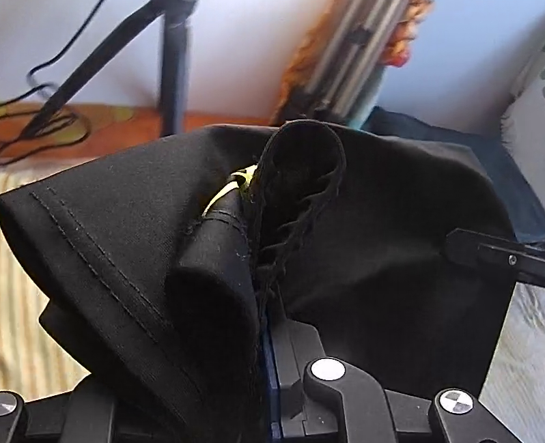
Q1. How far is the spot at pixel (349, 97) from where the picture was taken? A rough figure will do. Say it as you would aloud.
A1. seventeen inches

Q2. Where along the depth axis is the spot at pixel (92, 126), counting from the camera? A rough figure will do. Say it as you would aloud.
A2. fourteen inches

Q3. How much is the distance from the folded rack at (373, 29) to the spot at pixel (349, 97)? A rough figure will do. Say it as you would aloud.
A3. three inches

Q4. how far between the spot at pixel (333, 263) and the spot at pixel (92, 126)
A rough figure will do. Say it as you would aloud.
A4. eleven inches

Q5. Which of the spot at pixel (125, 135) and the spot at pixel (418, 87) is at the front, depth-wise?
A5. the spot at pixel (125, 135)

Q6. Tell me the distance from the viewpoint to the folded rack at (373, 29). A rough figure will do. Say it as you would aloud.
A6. fifteen inches

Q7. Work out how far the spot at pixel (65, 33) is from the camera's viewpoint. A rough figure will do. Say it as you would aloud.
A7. twelve inches

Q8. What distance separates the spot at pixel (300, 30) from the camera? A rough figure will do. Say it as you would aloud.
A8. seventeen inches

